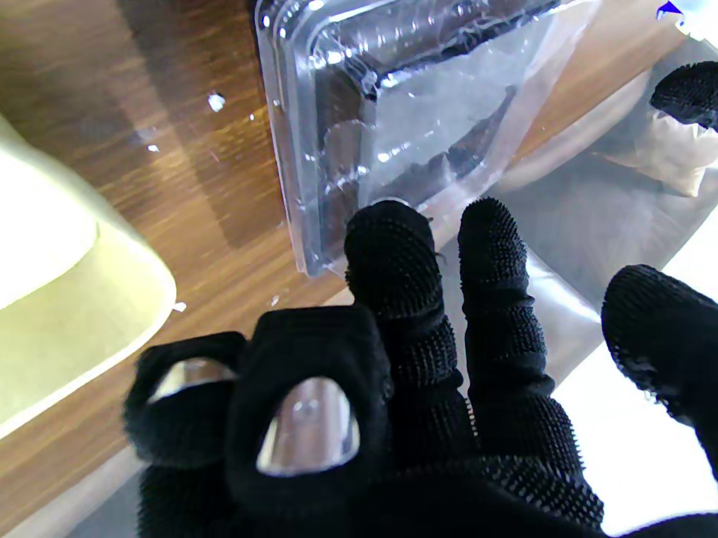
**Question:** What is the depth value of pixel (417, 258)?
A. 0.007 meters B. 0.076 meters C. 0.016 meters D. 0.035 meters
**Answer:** B

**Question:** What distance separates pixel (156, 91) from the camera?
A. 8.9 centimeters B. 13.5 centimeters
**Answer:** B

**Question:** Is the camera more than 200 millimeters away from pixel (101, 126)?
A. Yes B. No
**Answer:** B

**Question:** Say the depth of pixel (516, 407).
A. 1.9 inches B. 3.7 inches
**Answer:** B

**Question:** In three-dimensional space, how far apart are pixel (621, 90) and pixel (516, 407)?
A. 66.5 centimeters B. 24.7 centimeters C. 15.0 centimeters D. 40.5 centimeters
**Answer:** A

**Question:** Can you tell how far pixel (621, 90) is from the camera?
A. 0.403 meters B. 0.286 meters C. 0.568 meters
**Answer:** C

